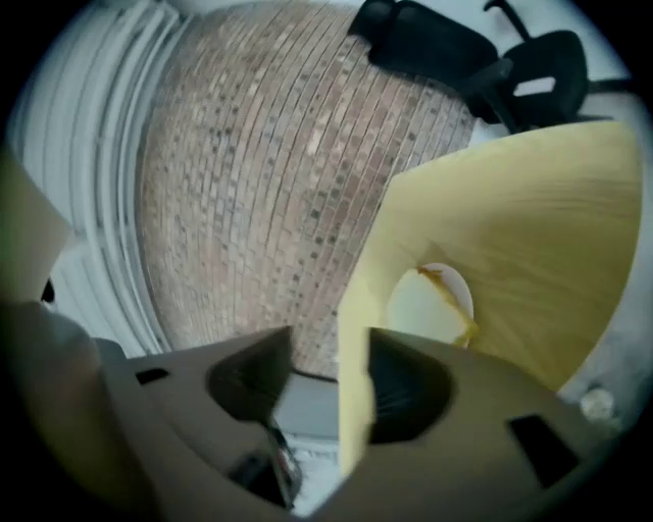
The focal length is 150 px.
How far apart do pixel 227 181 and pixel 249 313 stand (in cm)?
92.9

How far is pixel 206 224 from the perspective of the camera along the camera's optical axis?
32.70 inches

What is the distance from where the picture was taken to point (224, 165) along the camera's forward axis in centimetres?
69.1

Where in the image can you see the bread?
(424, 311)

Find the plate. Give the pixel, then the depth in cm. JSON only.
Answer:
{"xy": [466, 290], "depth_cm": 13.8}

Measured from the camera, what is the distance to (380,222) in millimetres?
531

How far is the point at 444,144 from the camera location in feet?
1.939

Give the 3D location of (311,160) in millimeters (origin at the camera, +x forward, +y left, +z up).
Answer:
(680, 81, 477)

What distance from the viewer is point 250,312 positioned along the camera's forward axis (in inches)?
42.40

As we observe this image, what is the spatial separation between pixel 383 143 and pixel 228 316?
1.605 metres

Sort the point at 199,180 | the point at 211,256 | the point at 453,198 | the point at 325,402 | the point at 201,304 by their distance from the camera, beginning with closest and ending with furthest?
the point at 453,198 < the point at 199,180 < the point at 211,256 < the point at 201,304 < the point at 325,402

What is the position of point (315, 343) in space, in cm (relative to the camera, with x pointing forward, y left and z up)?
(115.6, 10.1, -68.9)

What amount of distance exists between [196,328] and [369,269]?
1859 millimetres

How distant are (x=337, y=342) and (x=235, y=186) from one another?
1.285 metres

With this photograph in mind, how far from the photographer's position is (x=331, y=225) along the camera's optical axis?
0.803 metres

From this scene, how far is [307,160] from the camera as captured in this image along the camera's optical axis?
680mm

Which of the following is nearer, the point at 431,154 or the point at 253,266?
the point at 431,154

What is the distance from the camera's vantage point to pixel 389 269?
35.8cm
